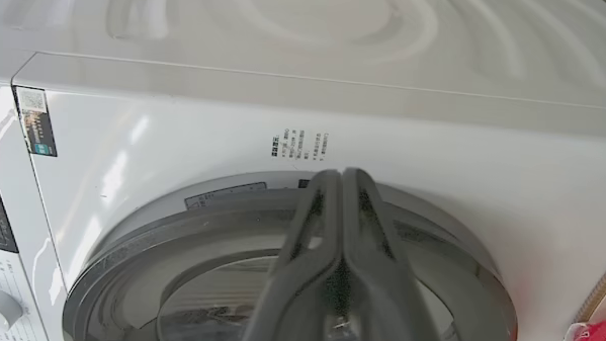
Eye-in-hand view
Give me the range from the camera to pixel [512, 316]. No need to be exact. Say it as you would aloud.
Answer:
four hundred ninety-five millimetres
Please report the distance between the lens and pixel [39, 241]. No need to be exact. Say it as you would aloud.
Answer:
four hundred ninety-five millimetres
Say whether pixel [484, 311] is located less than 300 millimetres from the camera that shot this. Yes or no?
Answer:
no
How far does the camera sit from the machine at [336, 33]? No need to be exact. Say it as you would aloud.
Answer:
five hundred thirty millimetres
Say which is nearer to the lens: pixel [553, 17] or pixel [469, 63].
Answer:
pixel [469, 63]
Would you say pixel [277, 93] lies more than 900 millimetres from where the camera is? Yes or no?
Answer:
no
